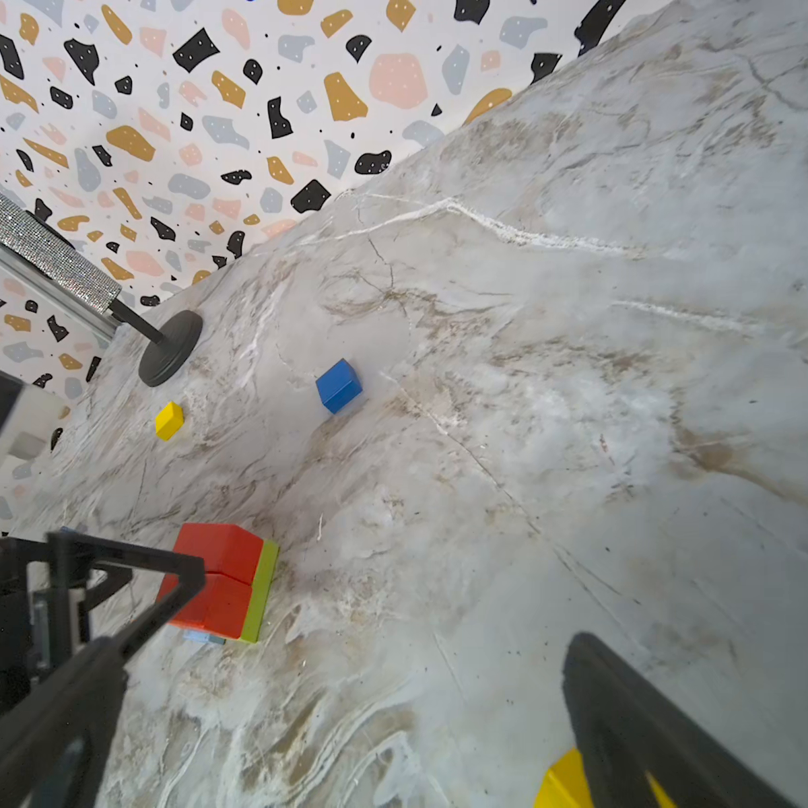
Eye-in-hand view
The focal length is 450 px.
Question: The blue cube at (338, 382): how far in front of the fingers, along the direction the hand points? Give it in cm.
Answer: Estimated 25.8 cm.

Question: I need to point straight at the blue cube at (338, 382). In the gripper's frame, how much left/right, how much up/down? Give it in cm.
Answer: It's 0.1 cm left and 6.0 cm down in the gripper's frame.

